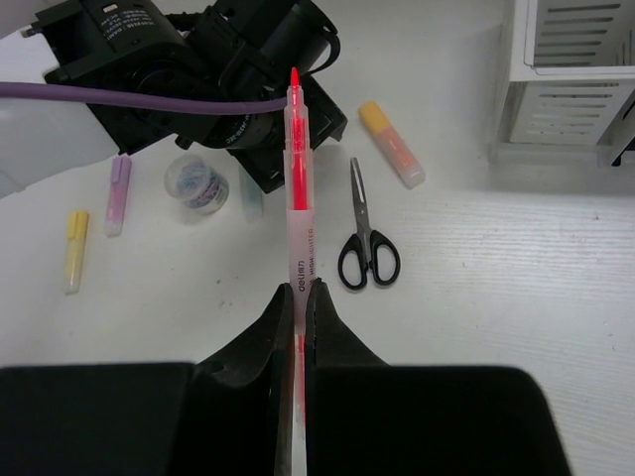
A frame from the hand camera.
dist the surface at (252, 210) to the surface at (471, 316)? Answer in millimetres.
271
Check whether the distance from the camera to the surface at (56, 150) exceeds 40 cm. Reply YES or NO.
NO
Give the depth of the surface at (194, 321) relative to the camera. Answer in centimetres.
45.6
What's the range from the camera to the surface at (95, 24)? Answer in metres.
0.208
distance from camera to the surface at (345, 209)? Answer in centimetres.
44.5
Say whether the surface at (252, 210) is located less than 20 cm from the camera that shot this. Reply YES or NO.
NO
